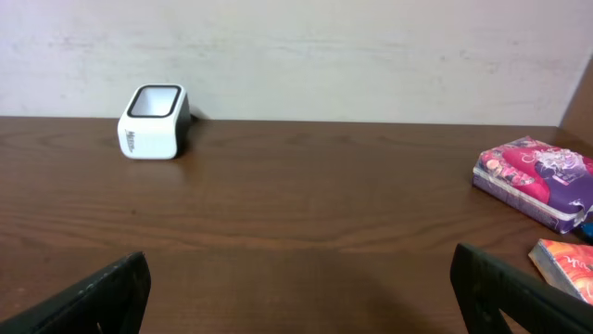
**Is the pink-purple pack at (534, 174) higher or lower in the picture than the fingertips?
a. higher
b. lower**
a.

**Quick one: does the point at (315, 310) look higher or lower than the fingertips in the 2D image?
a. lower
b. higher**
a.

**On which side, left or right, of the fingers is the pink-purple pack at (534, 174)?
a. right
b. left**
a.

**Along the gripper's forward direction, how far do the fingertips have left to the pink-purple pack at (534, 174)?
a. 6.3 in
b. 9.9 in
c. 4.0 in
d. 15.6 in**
b.

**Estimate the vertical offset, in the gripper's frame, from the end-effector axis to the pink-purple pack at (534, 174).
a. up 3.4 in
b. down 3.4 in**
b.

